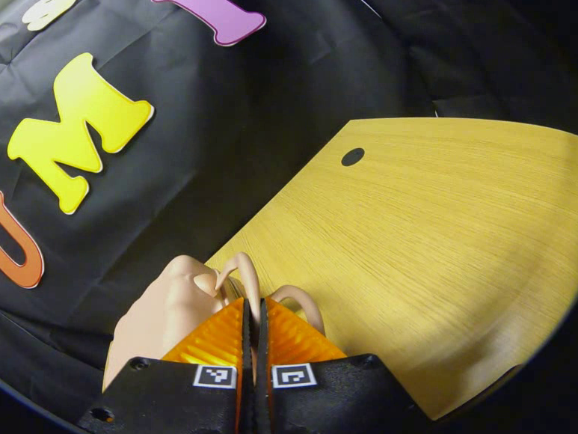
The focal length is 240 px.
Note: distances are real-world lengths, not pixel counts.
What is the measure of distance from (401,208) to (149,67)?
0.541m

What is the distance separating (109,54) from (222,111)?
314mm

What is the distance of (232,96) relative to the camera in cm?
41.2

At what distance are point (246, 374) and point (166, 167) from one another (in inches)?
17.91

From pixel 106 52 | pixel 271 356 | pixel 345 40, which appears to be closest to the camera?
pixel 271 356

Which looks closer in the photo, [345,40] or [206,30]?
[206,30]

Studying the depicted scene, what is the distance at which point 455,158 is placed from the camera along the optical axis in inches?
11.37

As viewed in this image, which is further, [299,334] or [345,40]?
[345,40]

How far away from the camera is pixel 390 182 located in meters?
0.355

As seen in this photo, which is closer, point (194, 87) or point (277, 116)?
point (194, 87)

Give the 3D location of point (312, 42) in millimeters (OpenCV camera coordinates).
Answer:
(75, -467, 418)

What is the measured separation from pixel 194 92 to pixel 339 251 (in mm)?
423

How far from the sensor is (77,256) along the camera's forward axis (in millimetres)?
404

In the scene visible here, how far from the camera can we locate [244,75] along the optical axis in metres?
0.403

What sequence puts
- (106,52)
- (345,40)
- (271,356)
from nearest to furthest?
(271,356) → (106,52) → (345,40)

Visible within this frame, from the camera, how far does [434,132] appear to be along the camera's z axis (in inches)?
13.80

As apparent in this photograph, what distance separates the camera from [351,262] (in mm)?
305

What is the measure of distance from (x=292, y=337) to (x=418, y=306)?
0.178 m

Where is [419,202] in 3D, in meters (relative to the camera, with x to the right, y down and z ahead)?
(0.183, -0.019, 0.293)

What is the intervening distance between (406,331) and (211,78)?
556mm

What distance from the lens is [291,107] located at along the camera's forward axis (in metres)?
0.471

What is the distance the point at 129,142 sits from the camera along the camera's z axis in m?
0.371

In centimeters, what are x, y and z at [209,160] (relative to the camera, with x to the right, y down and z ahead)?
(-15.9, -12.9, 44.6)
